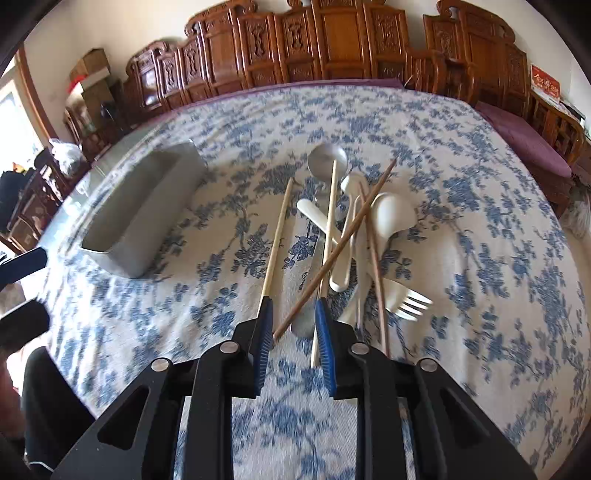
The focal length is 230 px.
[request] The point at x=340, y=287 or the point at x=211, y=358: which one is nearer the camera?
[reply] point at x=211, y=358
[request] When you look at this picture and think about how far things are from the camera, which would you say is nearer, the point at x=120, y=225 or the point at x=353, y=390?
[reply] point at x=353, y=390
[request] how far behind the point at x=147, y=273, depth-wise, is the point at x=464, y=108? [centimeters]
[reply] 15.6
[request] What's the depth of the point at x=425, y=294 in this frame? [centimeters]
[reply] 15.9
[request] What's the straight distance from the point at x=120, y=225 over to the point at x=340, y=287? [centimeters]
[reply] 33.2
[request] Length of the straight line joining the point at x=147, y=273 and the point at x=211, y=358? [centimeters]
[reply] 20.5
